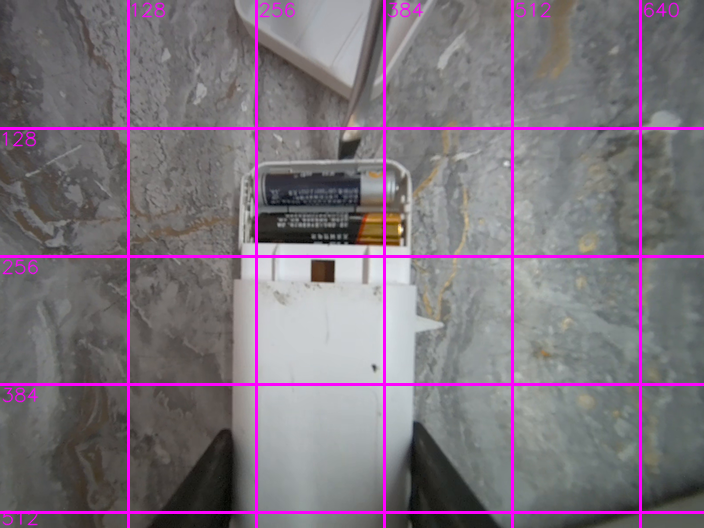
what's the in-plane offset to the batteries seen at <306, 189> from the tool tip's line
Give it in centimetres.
left by 0.2 cm, then up by 6.8 cm
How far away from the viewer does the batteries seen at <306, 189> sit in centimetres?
about 9.0 cm
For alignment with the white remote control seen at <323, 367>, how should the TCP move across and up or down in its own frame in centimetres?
right by 0.2 cm, then up by 2.9 cm
